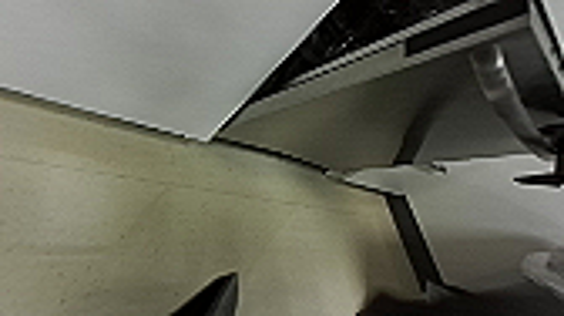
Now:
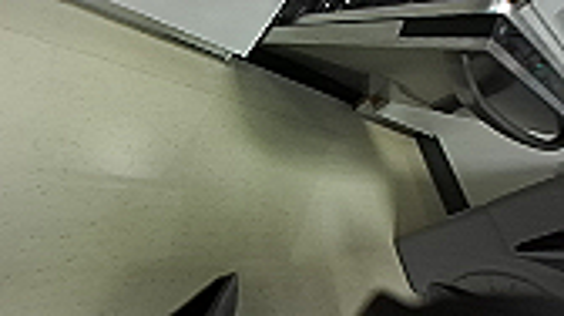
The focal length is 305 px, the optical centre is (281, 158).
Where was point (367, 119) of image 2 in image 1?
[335, 181]
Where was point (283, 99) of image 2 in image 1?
[248, 174]
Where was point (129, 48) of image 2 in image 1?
[70, 141]
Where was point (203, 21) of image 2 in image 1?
[156, 114]
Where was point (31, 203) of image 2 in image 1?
out of view
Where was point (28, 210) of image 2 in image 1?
out of view
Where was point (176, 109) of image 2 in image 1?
[124, 209]
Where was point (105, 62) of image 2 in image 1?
[39, 163]
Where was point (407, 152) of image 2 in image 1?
[376, 213]
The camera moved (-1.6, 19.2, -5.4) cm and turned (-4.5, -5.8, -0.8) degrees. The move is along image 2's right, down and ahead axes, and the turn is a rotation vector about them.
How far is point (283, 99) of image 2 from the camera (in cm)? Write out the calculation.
In image 1: (248, 174)
Lens distortion: small
With the camera's turn undone = (248, 174) rotated by (4.5, 5.8, 0.8) degrees = (279, 150)
Disparity in y = 150 - 99 = 51 px
Pixels from centre = 150 - 158 = -8 px
Depth = (focal length × move down - pixels from centre × move ahead) / disparity = (305 × 19.2 - (-8) × (-5.4)) / 51 = (5856 - 43.2) / 51 = 5812.8 / 51 = 114.0 cm
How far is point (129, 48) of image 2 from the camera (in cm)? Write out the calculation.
In image 1: (70, 141)
Lens distortion: small
With the camera's turn undone = (70, 141) rotated by (4.5, 5.8, 0.8) degrees = (112, 116)
Disparity in y = 116 - 48 = 68 px
Pixels from centre = 116 - 158 = -42 px
Depth = (focal length × move down - pixels from centre × move ahead) / disparity = (305 × 19.2 - (-42) × (-5.4)) / 68 = (5856 - 226.8) / 68 = 5629.2 / 68 = 82.8 cm
